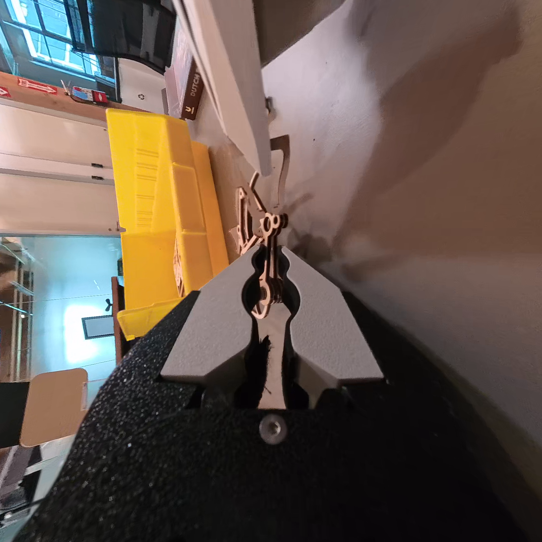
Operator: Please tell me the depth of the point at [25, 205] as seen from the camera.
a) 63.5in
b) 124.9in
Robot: b
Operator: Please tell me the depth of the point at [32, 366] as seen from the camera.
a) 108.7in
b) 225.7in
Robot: a
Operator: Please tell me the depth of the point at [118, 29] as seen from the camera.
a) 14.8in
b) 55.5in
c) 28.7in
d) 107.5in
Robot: b
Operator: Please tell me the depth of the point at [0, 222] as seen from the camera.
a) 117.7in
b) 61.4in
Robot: a
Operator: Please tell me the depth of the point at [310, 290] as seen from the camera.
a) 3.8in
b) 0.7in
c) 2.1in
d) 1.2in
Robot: a
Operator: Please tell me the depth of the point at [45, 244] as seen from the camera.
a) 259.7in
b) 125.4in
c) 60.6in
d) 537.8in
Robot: b
